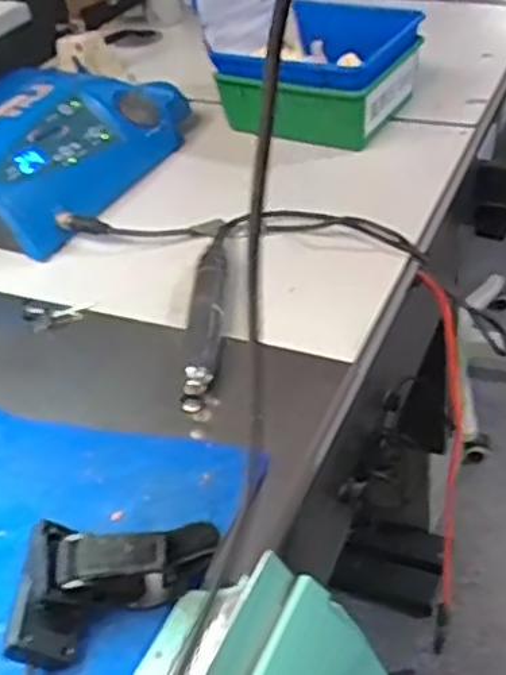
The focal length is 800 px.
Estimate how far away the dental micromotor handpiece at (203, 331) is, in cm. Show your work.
Endpoints: (213, 238), (199, 412)
Real size ≈ 12.9 cm
Apparent size = √((213 - 199)² + (412 - 238)²) = 175 px
Depth = focal length × real size / apparent size = 800 × 12.9 / 175 = 59.0 cm
